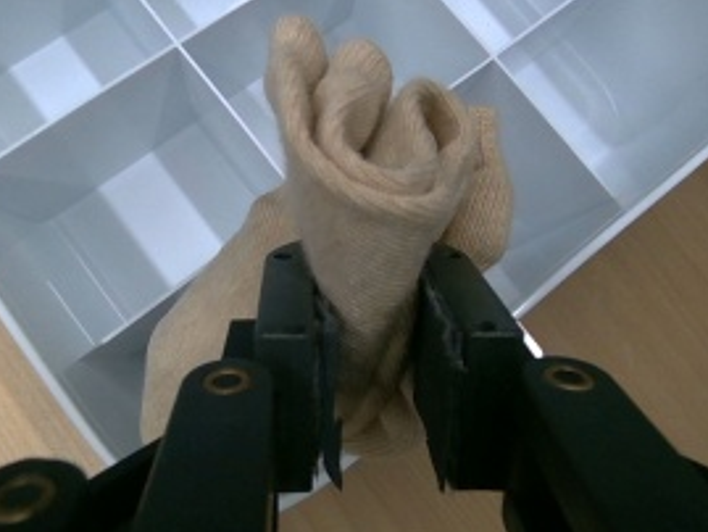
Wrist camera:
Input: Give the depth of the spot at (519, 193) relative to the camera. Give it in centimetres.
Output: 22.3 cm
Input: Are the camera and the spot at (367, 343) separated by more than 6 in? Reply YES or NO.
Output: NO
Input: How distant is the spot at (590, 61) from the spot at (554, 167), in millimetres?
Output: 80 mm
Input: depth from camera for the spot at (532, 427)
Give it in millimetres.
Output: 66 mm
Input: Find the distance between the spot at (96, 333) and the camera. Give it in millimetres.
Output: 186 mm
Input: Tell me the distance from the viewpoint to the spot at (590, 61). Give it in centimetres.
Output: 24.7 cm
